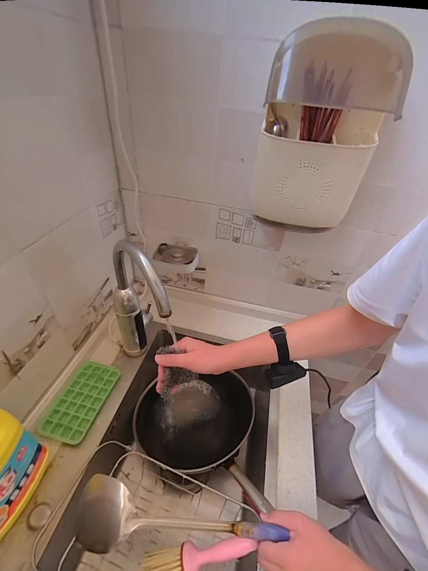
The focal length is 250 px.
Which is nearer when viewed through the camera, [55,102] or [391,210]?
[55,102]

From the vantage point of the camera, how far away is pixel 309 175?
0.457m

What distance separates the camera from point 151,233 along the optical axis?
726mm

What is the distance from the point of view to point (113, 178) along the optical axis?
63.4 cm

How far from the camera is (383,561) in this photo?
1.266 feet

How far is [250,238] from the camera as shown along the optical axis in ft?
2.187

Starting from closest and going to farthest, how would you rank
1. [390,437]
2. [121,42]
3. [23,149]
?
1. [390,437]
2. [23,149]
3. [121,42]

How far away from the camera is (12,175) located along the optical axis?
0.402 metres

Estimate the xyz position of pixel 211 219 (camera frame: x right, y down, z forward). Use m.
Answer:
(-0.007, -0.172, 0.661)

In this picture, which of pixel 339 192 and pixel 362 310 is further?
pixel 339 192

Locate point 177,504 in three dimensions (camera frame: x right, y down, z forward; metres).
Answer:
(-0.076, 0.461, 0.500)

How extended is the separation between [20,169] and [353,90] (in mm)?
556

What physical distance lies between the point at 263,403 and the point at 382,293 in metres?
0.594

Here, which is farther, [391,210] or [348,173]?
[391,210]

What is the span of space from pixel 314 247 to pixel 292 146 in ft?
0.921

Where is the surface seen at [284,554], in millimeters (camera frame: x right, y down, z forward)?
(103, 395, 350)

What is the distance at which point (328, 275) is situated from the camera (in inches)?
26.94

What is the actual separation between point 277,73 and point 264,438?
33.29 inches

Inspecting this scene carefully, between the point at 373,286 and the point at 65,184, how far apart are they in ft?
1.877

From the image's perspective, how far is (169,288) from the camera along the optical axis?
84.0 centimetres

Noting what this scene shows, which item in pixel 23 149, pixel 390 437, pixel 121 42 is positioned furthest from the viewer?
pixel 121 42

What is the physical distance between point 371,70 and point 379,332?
41.1 centimetres

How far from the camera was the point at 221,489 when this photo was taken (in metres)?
0.528
